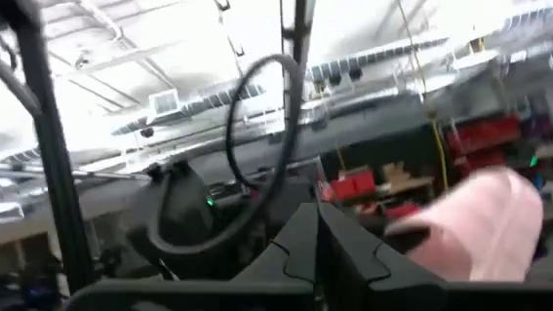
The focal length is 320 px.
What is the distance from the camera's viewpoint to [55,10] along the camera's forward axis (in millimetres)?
2443

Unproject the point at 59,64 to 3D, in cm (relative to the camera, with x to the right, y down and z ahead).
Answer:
(-206.6, -86.1, 305.3)

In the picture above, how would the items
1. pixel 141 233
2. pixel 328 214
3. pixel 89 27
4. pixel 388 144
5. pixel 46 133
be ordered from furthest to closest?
pixel 388 144 → pixel 89 27 → pixel 46 133 → pixel 141 233 → pixel 328 214

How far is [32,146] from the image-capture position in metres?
3.798

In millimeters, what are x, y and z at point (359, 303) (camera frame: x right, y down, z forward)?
(16, 29, 61)

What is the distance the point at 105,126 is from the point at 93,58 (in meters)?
1.261

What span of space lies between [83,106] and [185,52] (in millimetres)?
1562

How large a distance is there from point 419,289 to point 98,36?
11.139 feet

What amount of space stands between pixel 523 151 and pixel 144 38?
186.60 inches

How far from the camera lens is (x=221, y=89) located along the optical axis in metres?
4.116

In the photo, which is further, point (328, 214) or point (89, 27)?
point (89, 27)

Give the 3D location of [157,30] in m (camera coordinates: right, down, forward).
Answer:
(-1.098, -1.153, 2.967)

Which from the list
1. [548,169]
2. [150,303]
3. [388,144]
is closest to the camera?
[150,303]

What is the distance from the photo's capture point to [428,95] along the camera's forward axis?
4.577 m

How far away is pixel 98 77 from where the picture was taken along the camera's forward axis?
343.9cm

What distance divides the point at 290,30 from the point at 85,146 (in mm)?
3548

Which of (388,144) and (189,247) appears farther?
(388,144)

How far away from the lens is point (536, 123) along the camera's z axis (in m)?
4.013

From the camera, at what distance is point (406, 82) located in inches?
181.55

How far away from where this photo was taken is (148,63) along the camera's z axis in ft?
11.195

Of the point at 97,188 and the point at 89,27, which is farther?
the point at 97,188

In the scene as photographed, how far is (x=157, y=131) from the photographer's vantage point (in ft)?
15.301

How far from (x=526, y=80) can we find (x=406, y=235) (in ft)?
17.087
